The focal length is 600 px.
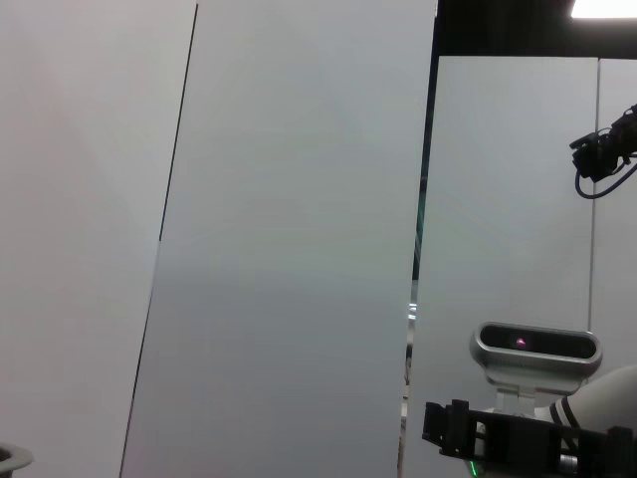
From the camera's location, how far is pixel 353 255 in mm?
892

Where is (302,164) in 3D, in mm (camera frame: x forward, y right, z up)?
(930, -15, 119)

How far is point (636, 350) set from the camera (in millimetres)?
1256

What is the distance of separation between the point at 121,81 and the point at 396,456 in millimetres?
619

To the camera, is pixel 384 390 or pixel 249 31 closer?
pixel 384 390

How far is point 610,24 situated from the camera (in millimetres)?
3495

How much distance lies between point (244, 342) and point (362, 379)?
0.177 m

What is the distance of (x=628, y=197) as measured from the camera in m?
1.333

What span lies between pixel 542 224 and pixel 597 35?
2.818 metres

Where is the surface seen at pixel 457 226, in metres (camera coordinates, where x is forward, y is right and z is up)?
(1.349, 0.323, 0.034)

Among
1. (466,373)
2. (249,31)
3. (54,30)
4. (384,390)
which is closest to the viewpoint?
(54,30)

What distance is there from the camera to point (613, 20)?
137.58 inches

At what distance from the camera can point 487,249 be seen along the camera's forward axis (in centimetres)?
133.0

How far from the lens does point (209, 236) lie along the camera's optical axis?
912 millimetres

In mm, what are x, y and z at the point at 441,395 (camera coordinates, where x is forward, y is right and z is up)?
(1275, 271, -322)

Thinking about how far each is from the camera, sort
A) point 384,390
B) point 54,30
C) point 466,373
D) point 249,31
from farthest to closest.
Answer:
point 466,373 > point 249,31 > point 384,390 > point 54,30

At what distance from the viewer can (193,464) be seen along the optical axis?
33.04 inches

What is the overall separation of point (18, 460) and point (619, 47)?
3.878 m

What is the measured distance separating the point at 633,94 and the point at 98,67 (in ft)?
3.899

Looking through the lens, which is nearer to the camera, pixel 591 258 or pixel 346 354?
pixel 346 354

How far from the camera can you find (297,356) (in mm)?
863

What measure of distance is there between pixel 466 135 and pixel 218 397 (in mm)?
867

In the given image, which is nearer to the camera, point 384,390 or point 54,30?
point 54,30
